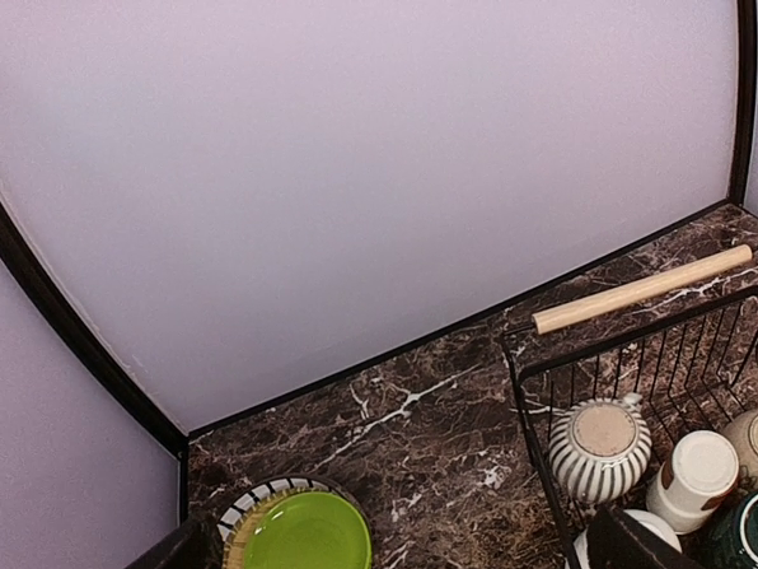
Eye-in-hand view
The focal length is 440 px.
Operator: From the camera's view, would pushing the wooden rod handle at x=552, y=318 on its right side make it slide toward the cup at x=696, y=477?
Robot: no
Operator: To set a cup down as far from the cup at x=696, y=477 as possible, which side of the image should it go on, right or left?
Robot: left
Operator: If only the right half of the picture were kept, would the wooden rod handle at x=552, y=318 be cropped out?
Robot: no
